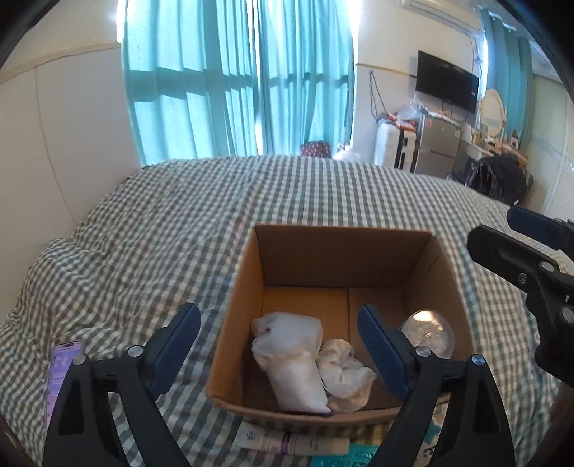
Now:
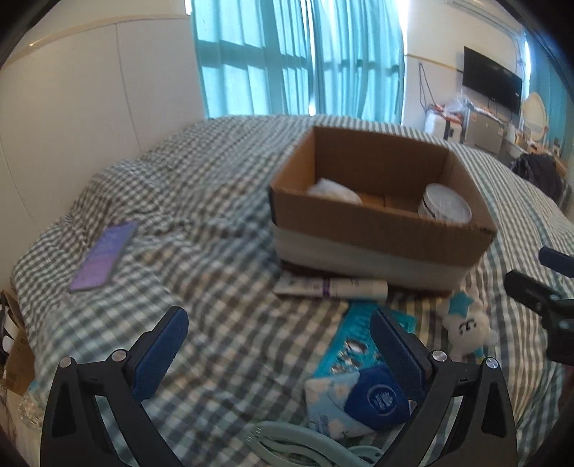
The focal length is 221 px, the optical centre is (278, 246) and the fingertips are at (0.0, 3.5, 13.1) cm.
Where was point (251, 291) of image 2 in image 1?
[215, 446]
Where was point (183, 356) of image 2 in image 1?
out of view
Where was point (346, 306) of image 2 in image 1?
[309, 457]
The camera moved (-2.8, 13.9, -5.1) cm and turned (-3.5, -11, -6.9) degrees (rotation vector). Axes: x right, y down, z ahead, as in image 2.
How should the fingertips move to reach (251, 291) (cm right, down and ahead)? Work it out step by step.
In image 1: (215, 446)
Lens distortion: too large to triangulate
Depth by eye ~ 22.1 cm
Right of the camera ~ -2.8 cm
Down from the camera ~ 4.7 cm
Offset = (right, down, depth) - fingertips = (-2.8, 4.7, 22.1) - (0.0, 3.5, 13.1) = (-2.8, 1.2, 9.0) cm
Between the fingers? no
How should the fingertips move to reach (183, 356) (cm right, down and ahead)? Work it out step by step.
In image 1: out of view, so can't triangulate
Depth by eye ~ 17.0 cm
Right of the camera ~ -8.7 cm
Down from the camera ~ 10.1 cm
Offset = (right, down, depth) - fingertips = (-8.7, 10.1, 17.0) - (0.0, 3.5, 13.1) = (-8.7, 6.6, 3.9) cm
Between the fingers? no
